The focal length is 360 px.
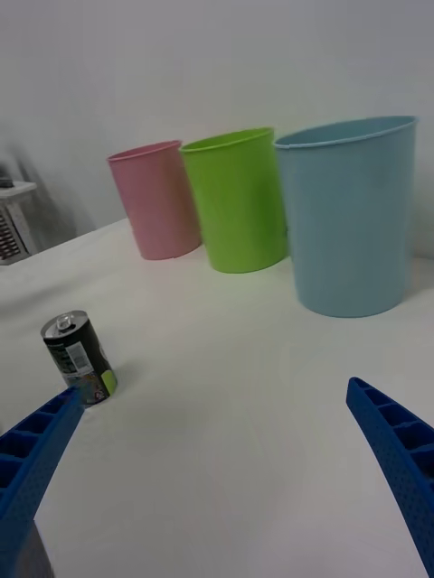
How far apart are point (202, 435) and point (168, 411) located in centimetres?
5.4

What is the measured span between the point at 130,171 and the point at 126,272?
8.14 inches

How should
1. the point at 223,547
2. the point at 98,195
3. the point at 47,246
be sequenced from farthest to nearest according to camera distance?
the point at 47,246 > the point at 98,195 > the point at 223,547

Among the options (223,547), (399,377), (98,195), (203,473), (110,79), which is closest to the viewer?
(223,547)

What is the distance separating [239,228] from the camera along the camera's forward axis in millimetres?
596

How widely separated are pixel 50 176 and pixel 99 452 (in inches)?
71.65

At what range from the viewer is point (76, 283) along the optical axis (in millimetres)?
760

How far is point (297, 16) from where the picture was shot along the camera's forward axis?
1.788ft

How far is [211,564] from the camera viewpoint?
245 mm

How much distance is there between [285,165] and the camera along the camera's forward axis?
1.351 ft

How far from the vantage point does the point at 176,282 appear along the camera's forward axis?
0.659 metres

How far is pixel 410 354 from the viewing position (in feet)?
1.248

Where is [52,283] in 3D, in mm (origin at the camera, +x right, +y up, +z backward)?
(-357, 19, -789)

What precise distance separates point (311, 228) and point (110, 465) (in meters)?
0.334

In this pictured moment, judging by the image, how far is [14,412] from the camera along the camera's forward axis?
0.429 m

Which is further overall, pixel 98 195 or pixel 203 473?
pixel 98 195

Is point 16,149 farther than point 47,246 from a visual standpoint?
No

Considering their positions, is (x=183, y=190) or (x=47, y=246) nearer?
(x=183, y=190)

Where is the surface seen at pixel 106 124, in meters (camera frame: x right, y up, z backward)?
(-0.349, 0.547, -1.149)

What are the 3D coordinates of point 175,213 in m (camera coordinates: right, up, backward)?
(-0.077, 0.161, -0.733)

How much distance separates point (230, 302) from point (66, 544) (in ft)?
1.187

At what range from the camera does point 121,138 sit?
1.117m

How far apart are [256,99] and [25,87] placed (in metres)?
1.342
